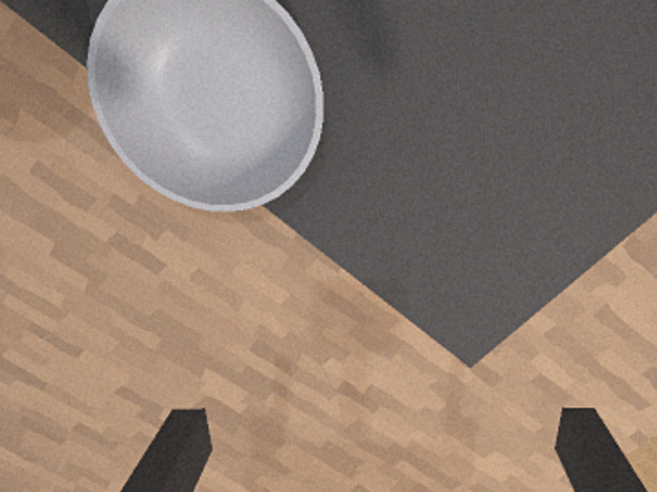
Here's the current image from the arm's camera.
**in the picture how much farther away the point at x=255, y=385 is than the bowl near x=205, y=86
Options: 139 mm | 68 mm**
68 mm

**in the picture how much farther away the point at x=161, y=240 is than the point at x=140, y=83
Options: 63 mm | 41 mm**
41 mm

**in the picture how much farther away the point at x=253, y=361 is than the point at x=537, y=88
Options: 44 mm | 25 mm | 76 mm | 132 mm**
76 mm

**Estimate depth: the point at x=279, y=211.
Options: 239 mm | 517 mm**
239 mm

